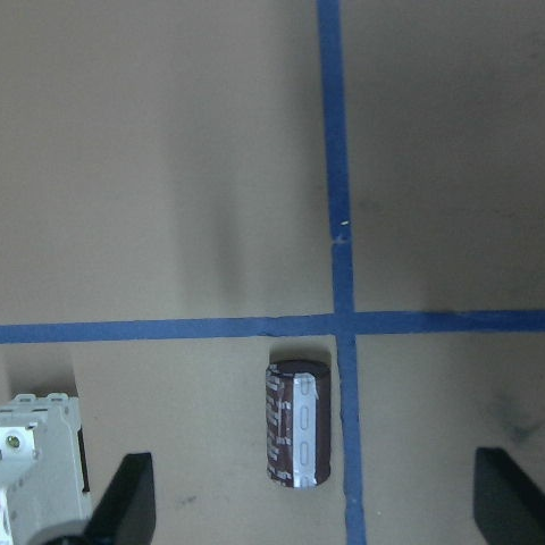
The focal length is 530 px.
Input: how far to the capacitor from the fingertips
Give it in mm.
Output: 78mm
